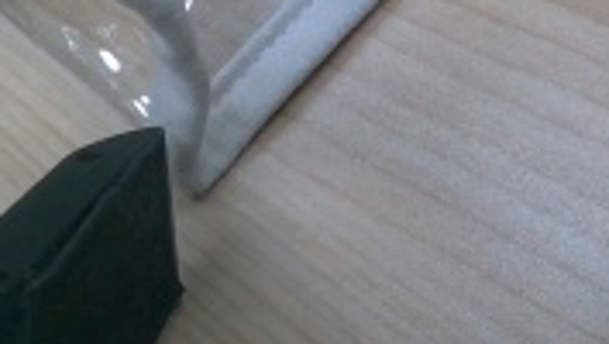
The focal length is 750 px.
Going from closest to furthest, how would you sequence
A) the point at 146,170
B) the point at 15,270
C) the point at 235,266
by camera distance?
the point at 15,270
the point at 146,170
the point at 235,266

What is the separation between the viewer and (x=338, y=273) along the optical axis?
0.122 metres

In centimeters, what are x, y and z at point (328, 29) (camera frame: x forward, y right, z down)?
(14.0, 0.5, -2.7)

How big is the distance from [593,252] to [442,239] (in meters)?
0.025

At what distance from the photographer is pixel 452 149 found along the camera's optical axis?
0.129 meters

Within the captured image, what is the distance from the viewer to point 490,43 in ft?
0.450

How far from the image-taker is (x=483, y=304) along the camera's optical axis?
0.384ft

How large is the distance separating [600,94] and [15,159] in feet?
0.337

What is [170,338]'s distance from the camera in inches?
4.72

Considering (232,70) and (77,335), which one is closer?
(77,335)

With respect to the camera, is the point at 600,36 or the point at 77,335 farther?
the point at 600,36

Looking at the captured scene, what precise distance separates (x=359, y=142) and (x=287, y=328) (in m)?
0.034

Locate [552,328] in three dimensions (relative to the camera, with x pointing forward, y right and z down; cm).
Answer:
(11.4, 3.8, 2.4)

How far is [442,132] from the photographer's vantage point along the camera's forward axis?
130mm

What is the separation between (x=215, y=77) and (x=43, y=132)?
0.031 m

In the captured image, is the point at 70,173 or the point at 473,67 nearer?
the point at 70,173

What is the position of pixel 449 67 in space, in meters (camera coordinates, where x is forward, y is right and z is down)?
(0.136, 0.027, -0.019)

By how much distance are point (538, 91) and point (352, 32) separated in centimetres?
3.7

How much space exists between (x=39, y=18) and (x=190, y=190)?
0.162 feet

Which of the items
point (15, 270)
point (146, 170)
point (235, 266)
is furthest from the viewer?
point (235, 266)

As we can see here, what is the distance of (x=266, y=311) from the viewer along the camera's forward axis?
0.395ft

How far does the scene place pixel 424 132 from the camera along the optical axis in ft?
0.429

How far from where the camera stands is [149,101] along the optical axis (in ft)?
0.452
